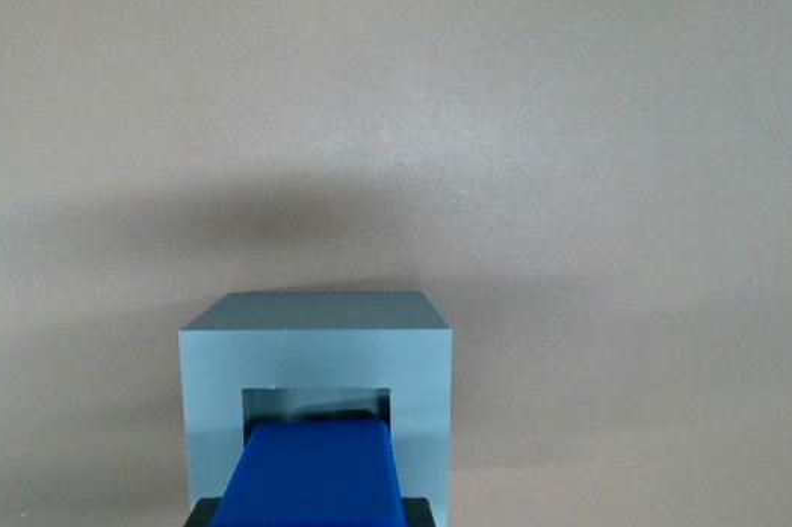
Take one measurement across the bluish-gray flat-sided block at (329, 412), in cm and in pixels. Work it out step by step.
Physical size ≈ 8.9 cm
Edges: (184, 409), (449, 416)
Apparent size = √((449 - 184)² + (416 - 409)²) = 265 px
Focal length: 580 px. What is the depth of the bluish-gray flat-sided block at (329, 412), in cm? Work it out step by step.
Depth = focal length · physical size / apparent size = 580 · 8.9 / 265 = 19.5 cm
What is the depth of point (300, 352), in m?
0.191
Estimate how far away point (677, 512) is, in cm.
28.8
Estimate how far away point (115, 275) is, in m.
0.267
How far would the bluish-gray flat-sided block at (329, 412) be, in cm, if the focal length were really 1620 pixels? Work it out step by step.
Depth = focal length · physical size / apparent size = 1620 · 8.9 / 265 = 54.4 cm
